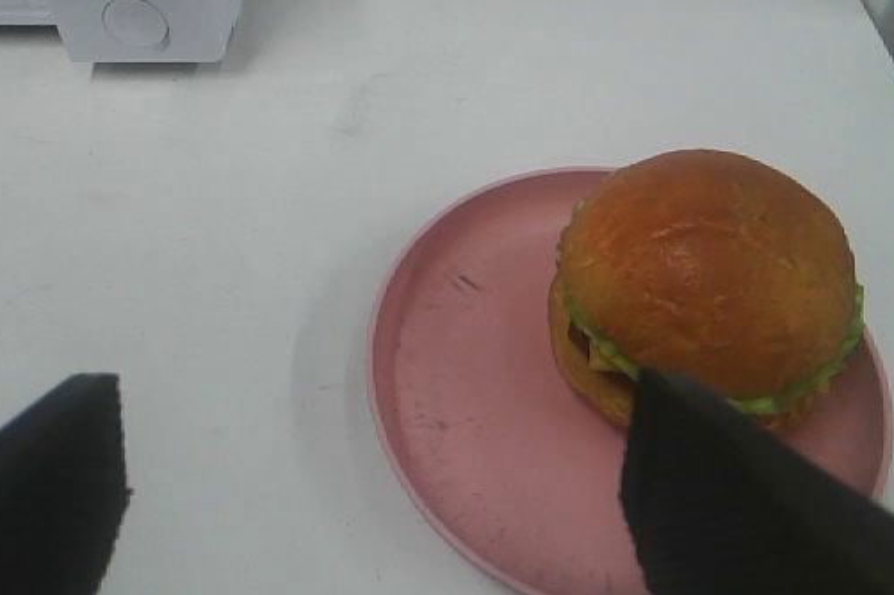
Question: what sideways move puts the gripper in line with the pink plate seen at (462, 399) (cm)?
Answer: right 4.3 centimetres

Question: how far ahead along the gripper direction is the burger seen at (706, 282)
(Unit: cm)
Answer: 17.0 centimetres

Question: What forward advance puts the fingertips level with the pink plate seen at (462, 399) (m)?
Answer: 0.225 metres

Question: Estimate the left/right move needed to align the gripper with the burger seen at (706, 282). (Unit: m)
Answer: right 0.117 metres

